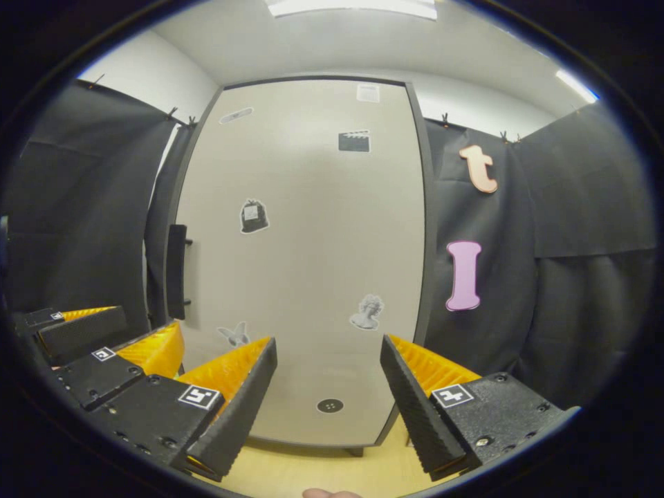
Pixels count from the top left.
closer: the handle seen at (176, 270) or point (397, 389) ... point (397, 389)
range the handle seen at (176, 270) to point (409, 288) ... 315 mm
range to point (409, 288) ... 281 mm
depth to point (203, 171) ... 291 mm
distance from camera to point (377, 252) ... 285 mm
point (355, 148) z-depth ... 296 mm
point (397, 389) distance from point (203, 171) ... 385 mm
